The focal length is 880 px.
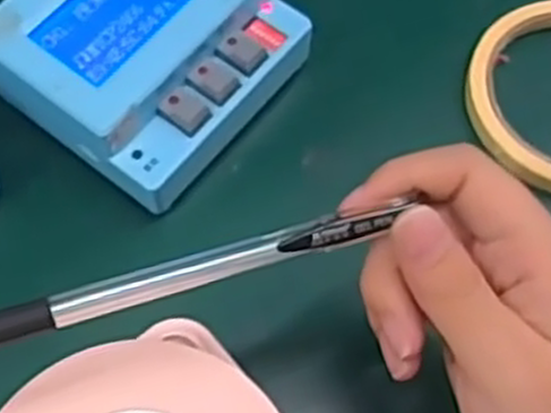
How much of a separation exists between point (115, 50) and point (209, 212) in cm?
7.5

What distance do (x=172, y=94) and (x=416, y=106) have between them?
11.0cm

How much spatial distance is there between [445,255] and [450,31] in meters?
0.185

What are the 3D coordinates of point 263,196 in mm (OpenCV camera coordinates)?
(-5, -4, 359)

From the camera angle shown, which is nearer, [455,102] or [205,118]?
[205,118]

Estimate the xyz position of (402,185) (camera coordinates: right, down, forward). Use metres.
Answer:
(0.037, -0.006, 0.257)

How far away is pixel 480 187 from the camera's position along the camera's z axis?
253mm

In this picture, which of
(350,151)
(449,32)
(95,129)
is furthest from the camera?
(449,32)

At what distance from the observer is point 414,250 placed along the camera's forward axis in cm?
24.8

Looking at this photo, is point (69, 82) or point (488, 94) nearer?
point (69, 82)

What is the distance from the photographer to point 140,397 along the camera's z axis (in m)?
0.277

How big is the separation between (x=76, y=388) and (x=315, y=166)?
0.137 m

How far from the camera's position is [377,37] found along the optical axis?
39.3 centimetres

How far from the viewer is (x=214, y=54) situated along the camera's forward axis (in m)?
0.349

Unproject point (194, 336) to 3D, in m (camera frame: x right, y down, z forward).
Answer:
(-0.027, 0.042, 0.290)

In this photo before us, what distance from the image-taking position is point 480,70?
1.230ft

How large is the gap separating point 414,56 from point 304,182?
0.278 ft

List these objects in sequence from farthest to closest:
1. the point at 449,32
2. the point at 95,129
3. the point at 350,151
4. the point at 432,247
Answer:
1. the point at 449,32
2. the point at 350,151
3. the point at 95,129
4. the point at 432,247

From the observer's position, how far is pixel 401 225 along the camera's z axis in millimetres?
246

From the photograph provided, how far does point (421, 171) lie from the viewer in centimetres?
25.7

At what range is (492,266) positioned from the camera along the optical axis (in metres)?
0.255

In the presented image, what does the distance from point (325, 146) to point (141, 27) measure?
90mm

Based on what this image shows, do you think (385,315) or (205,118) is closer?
(385,315)
